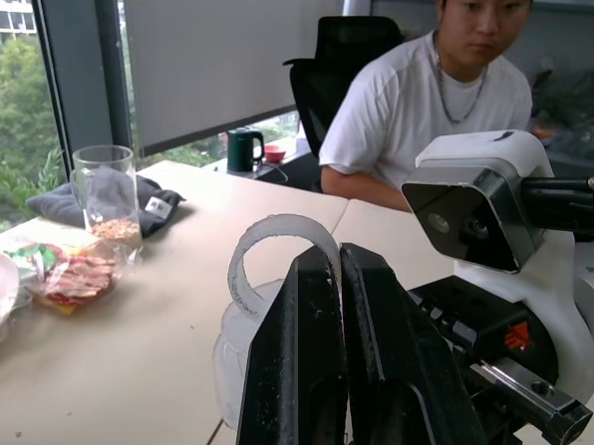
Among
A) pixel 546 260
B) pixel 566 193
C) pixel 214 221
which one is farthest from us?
pixel 214 221

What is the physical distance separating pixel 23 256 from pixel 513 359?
0.45 m

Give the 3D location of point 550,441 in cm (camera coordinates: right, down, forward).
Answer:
(6.7, 5.8, 10.2)

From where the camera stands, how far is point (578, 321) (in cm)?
13.1

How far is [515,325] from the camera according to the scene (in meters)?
0.12

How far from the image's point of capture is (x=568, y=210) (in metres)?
0.11

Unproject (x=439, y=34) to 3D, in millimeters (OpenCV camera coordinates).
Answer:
(308, -409, 856)

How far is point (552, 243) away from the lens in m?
0.13

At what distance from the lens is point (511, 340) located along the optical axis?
123 mm

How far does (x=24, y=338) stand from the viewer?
345mm

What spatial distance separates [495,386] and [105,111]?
0.94 metres

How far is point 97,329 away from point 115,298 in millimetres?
45

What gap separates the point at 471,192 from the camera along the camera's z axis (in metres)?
0.12

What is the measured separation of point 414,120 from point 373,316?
2.985 ft

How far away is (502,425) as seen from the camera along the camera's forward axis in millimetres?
119

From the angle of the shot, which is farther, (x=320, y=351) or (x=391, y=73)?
(x=391, y=73)

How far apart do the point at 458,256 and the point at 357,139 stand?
2.601 ft

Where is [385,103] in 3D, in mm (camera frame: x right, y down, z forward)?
(197, -267, 883)

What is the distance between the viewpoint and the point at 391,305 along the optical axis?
71mm

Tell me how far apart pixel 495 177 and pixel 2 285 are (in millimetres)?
399

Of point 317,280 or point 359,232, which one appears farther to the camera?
point 359,232

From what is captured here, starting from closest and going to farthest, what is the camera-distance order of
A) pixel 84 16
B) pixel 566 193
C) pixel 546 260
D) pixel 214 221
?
pixel 566 193
pixel 546 260
pixel 214 221
pixel 84 16

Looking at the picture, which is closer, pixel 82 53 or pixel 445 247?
pixel 445 247
